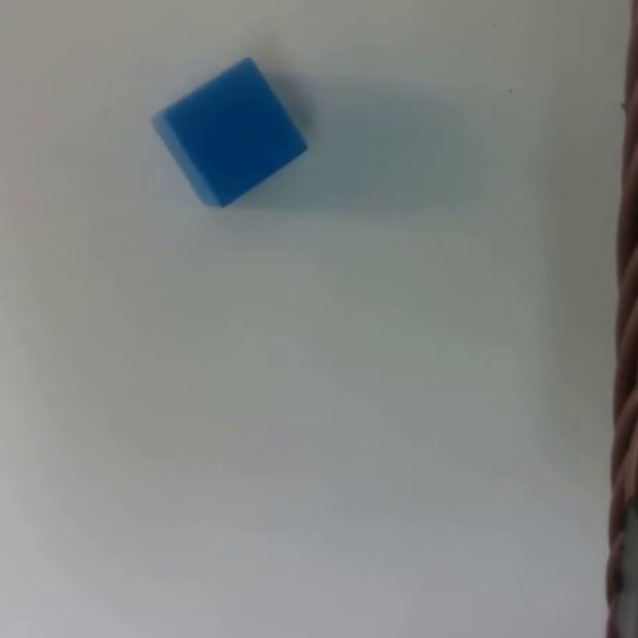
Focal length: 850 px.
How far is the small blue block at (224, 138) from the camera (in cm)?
24.7
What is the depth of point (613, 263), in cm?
31.9
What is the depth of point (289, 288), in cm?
27.7
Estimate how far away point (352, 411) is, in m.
0.29
